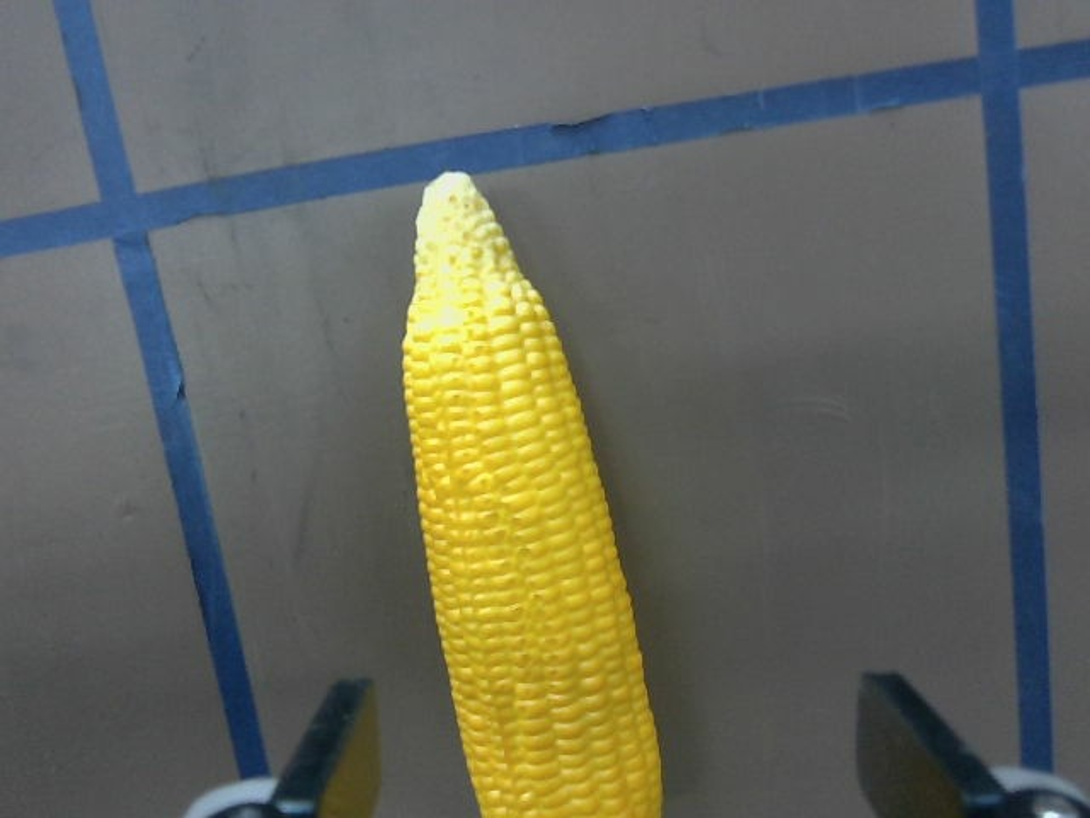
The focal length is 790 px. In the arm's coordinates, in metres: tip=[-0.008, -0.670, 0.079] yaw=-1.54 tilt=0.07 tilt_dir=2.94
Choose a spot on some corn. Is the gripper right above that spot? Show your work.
Corn: at (523, 570)
Where the gripper would land: (602, 625)
Error right in the image ≈ -0.019 m
Error up in the image ≈ 0.016 m
Image right, in the arm's axes = (cos(yaw), sin(yaw)) = (cos(-1.54), sin(-1.54)) = (0.031, -1.000)
Image up, in the arm's axes = (-sin(yaw), cos(yaw)) = (1.000, 0.031)
Move = error right × image right + error up × image up = -0.019 × (0.031, -1.000) + 0.016 × (1.000, 0.031) = (0.015, 0.019) m
New position = tip + move = (-0.008, -0.670) + (0.015, 0.019) = (0.007, -0.651) m
Length of the move = √(0.015² + 0.019²) = 0.024 m
Lined up (within 0.02 m)? 0.024 ≥ 0.02, so no
